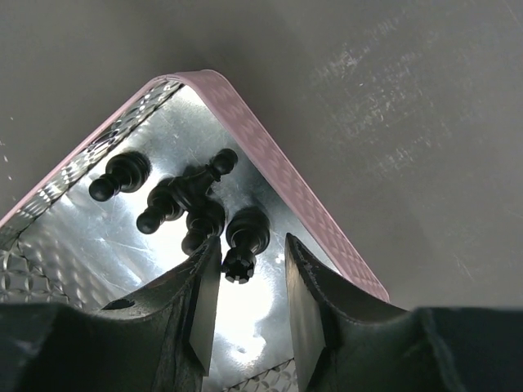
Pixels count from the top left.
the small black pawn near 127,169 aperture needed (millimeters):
19
